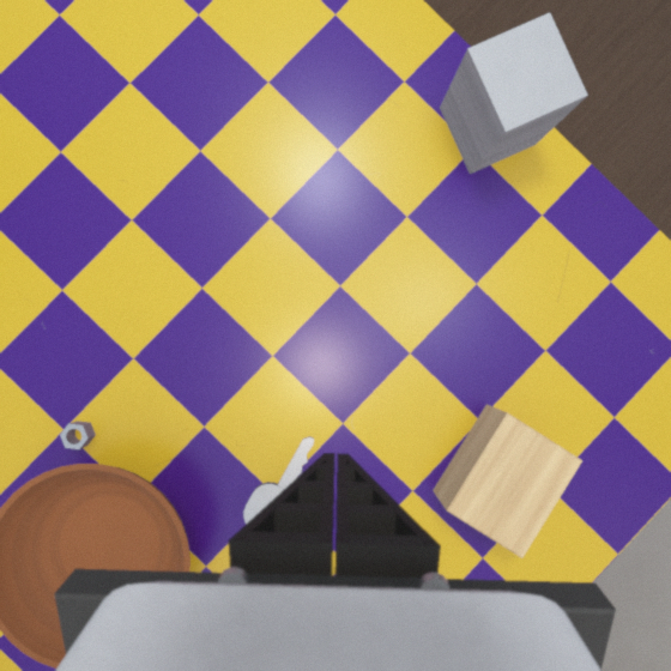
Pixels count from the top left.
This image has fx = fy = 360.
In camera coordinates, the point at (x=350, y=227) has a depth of 20.1 centimetres.
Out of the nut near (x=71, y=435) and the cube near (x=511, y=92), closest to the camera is the cube.
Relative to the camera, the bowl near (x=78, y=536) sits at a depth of 19.2 centimetres.
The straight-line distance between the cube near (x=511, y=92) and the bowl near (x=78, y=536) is 30.8 centimetres.
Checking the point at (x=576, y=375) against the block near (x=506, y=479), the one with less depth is the block near (x=506, y=479).
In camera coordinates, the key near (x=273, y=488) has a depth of 19.6 centimetres.
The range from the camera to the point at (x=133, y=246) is 19.9 centimetres.
